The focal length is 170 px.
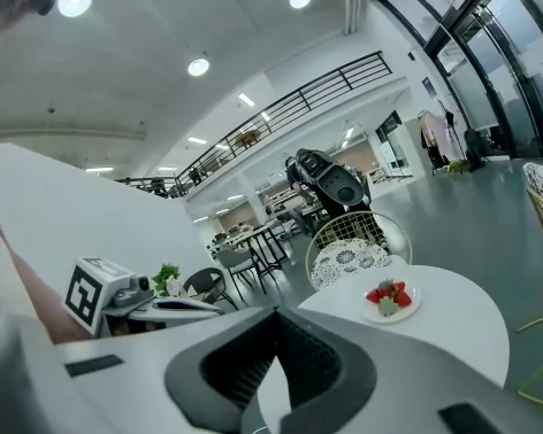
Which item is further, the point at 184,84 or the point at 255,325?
the point at 184,84

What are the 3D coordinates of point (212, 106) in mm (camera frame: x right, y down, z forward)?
(-1756, -3269, 4549)

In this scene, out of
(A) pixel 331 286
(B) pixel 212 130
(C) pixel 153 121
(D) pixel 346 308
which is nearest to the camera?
(D) pixel 346 308

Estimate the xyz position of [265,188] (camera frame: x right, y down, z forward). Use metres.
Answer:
(-0.188, -0.826, 5.049)

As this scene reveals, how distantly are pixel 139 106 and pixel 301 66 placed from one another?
14.452ft

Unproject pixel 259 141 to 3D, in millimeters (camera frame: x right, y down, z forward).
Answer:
(-342, -2076, 4600)

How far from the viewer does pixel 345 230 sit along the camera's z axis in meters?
1.002

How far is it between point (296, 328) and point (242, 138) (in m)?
5.420

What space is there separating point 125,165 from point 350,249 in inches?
264.68

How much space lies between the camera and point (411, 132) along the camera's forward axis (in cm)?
342.0

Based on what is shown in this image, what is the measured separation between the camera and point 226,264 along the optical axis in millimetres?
2252

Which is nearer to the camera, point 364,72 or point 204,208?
point 364,72

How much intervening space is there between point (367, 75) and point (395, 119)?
1.534 meters

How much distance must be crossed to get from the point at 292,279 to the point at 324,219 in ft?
3.118

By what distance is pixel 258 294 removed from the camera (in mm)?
2379

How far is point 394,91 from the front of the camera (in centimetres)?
326.8

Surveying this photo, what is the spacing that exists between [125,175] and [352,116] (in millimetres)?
7280

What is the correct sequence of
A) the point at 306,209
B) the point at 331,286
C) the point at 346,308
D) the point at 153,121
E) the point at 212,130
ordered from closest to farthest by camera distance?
the point at 346,308
the point at 331,286
the point at 306,209
the point at 153,121
the point at 212,130

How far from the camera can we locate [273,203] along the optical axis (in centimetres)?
485.1

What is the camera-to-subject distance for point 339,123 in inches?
163.28

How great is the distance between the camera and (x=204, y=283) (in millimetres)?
2164

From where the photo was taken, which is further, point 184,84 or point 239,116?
point 239,116

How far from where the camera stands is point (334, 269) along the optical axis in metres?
0.873
